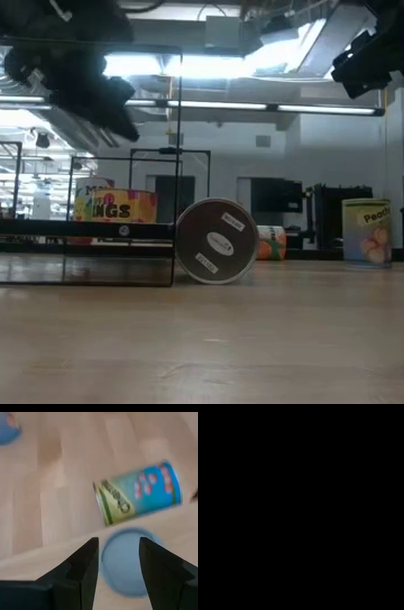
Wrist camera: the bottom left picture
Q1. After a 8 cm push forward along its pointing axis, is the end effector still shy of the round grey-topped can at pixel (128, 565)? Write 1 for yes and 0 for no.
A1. 0

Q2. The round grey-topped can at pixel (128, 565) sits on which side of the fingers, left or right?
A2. right

